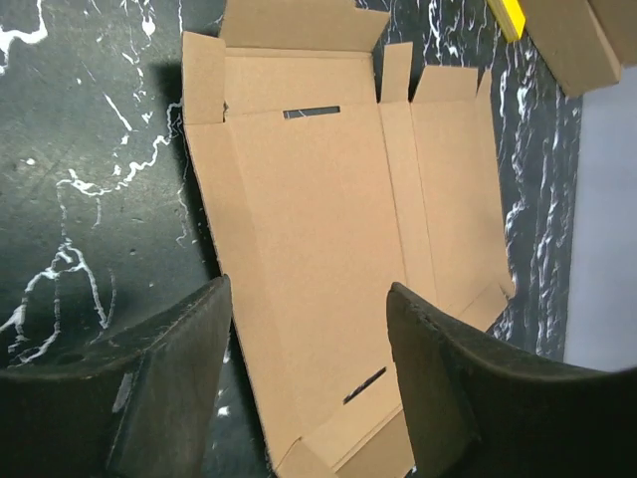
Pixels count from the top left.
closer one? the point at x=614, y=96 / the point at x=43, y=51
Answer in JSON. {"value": "point at x=43, y=51"}
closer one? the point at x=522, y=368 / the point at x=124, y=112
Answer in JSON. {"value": "point at x=522, y=368"}
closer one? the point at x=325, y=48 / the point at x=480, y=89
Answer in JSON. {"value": "point at x=325, y=48"}
